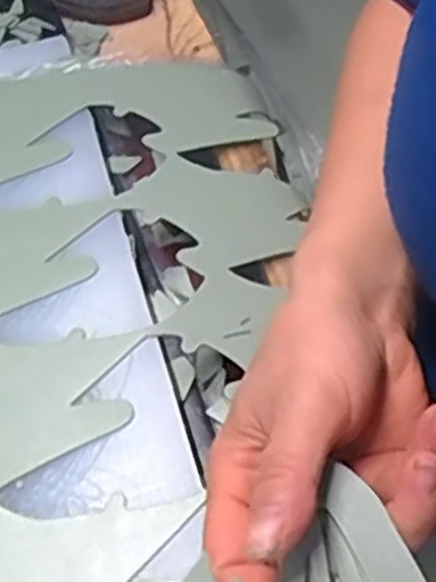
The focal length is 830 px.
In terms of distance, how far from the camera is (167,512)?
398 millimetres

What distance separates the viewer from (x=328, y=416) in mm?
270

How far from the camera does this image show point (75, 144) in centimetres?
53.4

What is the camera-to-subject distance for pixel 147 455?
0.416 m

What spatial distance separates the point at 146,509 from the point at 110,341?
0.305ft

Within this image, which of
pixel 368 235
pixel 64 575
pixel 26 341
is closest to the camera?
pixel 368 235

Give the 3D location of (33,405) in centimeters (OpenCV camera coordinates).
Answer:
(-9.4, 5.8, 42.9)

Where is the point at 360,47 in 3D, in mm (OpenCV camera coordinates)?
(71, -121, 404)

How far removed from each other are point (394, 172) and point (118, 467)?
0.206m

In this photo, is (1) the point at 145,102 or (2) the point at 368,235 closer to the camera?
(2) the point at 368,235

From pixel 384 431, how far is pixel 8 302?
240 millimetres

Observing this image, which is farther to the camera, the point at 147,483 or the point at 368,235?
the point at 147,483

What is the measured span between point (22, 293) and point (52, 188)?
0.080 meters

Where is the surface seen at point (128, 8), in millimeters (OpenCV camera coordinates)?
(-74, -234, 664)

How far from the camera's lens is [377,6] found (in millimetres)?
411

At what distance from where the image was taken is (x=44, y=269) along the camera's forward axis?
47.8 cm

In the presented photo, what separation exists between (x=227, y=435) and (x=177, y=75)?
34.9 centimetres

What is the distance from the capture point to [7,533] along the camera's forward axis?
39.4 centimetres

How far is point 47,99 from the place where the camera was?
0.557m

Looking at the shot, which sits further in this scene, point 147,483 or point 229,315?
point 229,315

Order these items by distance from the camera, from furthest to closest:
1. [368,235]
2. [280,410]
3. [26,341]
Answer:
1. [26,341]
2. [368,235]
3. [280,410]

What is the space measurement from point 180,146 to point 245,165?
1.78 inches

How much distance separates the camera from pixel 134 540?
1.284 ft
